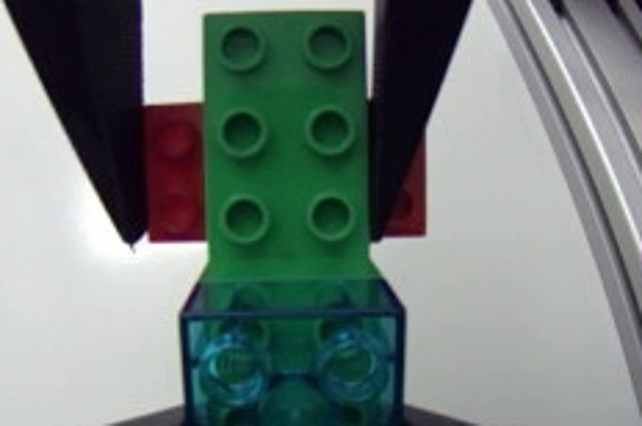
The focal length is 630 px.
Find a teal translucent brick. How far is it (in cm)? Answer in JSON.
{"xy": [291, 338], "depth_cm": 9.2}
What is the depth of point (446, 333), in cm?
26.7
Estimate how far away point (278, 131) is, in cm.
11.4
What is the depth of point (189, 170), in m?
0.133
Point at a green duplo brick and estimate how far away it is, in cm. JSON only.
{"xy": [283, 59], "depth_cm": 11.3}
